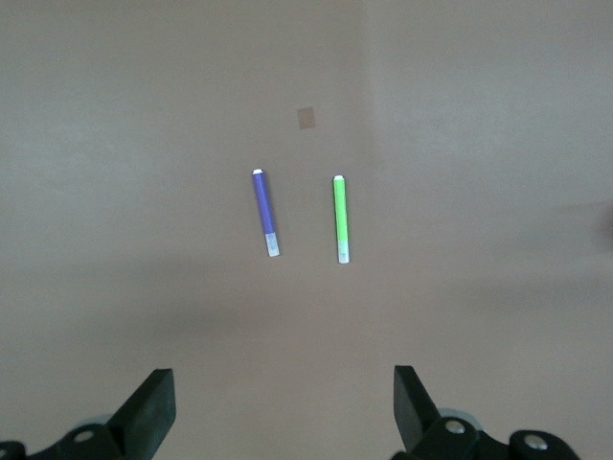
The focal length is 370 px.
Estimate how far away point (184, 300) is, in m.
0.584
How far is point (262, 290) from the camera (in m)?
0.582
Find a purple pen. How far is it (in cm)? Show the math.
Position in the image: (259, 174)
Endpoints: (257, 170), (274, 256)
Span in pixels = √((274 − 257)² + (256 − 170)²) = 88 px
Actual span ≈ 13.4 cm
Depth = focal length × actual span / span in pixels = 370 × 13.4 / 88 = 56.3 cm
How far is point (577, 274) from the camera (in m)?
0.580
